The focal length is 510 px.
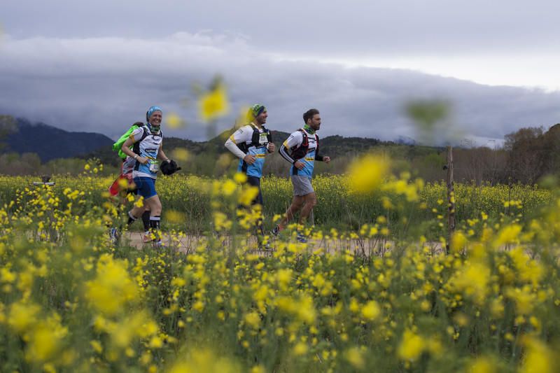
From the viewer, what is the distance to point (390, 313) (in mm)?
3498

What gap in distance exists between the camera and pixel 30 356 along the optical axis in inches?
98.2

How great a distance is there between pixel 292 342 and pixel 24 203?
11874 millimetres

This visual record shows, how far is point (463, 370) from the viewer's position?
2301 mm

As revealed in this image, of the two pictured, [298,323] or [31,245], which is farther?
[31,245]

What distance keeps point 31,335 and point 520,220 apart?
11.9ft

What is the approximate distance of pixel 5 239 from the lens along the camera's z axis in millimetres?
5066

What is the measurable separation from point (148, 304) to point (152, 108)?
399 cm

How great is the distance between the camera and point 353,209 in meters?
11.2

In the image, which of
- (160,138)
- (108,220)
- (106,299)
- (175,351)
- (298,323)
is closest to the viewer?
(106,299)

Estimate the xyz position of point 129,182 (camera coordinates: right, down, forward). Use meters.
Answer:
(-2.03, -0.06, 6.94)

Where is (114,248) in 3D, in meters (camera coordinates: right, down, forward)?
(-1.74, 0.65, 5.39)

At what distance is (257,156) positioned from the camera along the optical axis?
23.7ft

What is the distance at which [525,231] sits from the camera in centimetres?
354

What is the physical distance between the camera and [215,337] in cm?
289

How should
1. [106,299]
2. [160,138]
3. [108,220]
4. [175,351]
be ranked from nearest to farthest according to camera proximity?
[106,299] < [175,351] < [108,220] < [160,138]

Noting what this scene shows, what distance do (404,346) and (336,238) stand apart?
206 cm

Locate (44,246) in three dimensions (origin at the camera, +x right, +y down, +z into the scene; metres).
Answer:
(-1.98, 0.51, 4.32)

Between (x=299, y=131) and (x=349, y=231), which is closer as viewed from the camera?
(x=349, y=231)

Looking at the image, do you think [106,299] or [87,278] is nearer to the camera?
[106,299]

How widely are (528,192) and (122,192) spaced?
35.5 ft

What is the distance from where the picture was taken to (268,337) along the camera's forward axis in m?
2.85

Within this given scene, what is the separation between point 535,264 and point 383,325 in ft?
3.37
